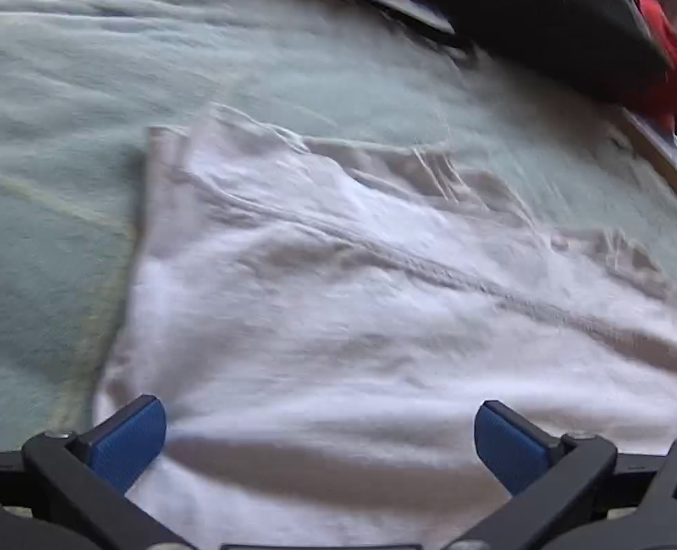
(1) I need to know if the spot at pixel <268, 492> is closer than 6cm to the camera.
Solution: nope
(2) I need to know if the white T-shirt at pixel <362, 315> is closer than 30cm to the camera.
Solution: yep
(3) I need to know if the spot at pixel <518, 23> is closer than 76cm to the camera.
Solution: yep
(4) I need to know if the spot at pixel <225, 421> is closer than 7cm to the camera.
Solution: nope
